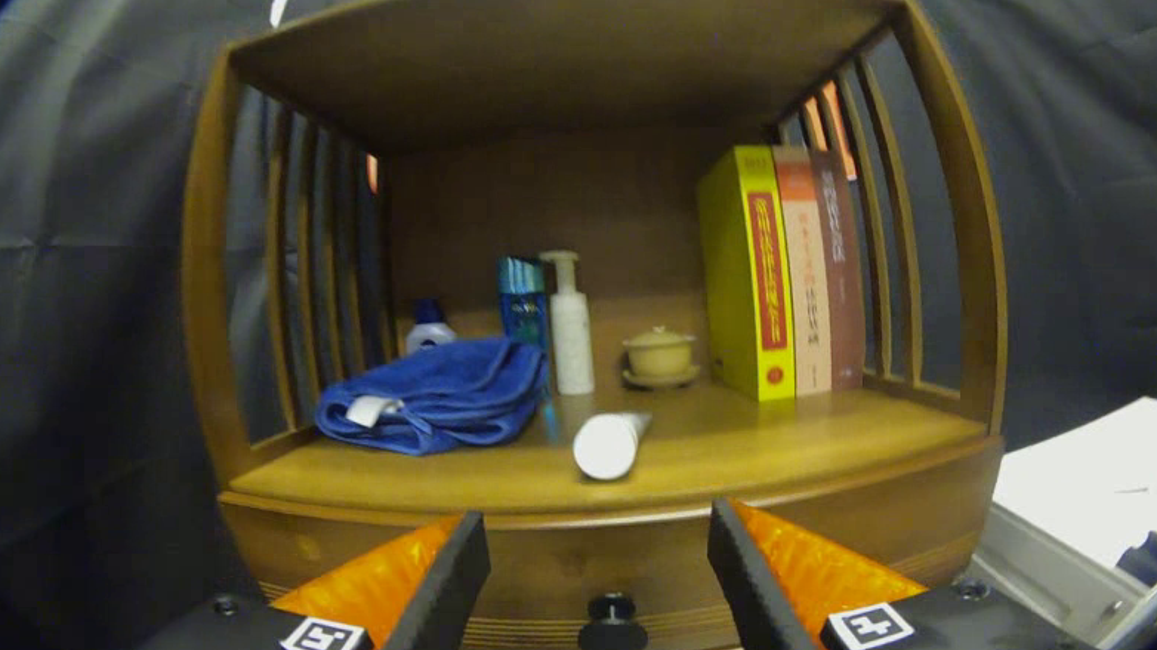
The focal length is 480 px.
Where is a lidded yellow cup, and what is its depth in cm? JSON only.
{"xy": [659, 354], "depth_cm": 53.0}
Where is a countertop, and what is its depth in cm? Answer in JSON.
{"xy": [789, 446], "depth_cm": 30.5}
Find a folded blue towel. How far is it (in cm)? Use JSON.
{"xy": [434, 394], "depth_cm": 36.5}
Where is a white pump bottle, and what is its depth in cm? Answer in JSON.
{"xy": [568, 323], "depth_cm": 55.8}
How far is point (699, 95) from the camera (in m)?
0.49
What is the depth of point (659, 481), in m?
0.27
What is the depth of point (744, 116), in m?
0.55
